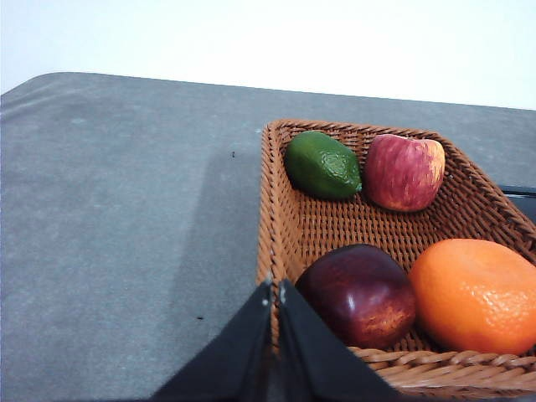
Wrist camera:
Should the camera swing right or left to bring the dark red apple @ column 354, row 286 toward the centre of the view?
right

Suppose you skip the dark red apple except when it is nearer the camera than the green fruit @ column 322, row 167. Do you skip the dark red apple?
no

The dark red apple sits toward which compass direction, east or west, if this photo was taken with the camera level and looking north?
east

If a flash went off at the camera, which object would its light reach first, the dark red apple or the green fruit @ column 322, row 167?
the dark red apple

